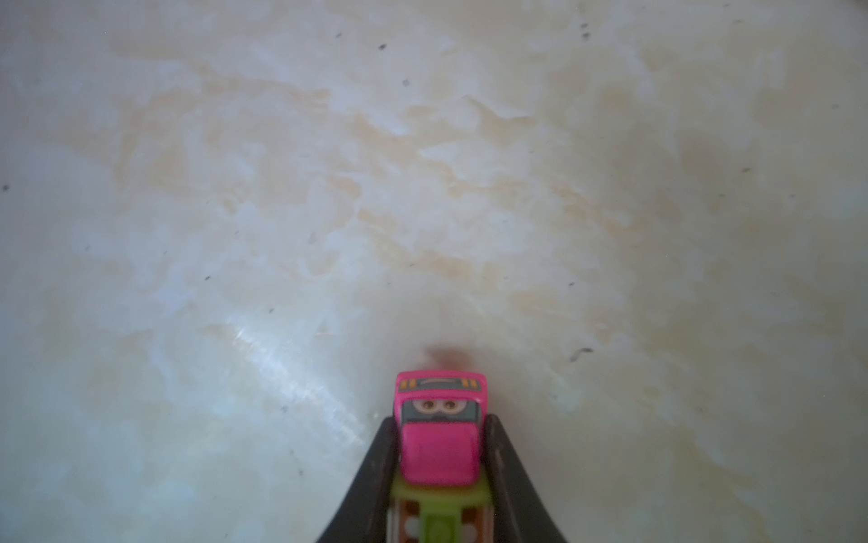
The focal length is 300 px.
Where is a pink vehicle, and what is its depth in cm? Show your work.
Location: (441, 398)
Endpoints: (399, 428), (481, 428)
Apparent size = 481 - 399 = 82 px
True size ≈ 2.2 cm
Distance from the camera = focal length × true size / apparent size = 300 × 2.2 / 82 = 8.0 cm
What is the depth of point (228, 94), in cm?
12.0
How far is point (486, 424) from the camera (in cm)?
8.6
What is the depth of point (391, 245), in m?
0.12
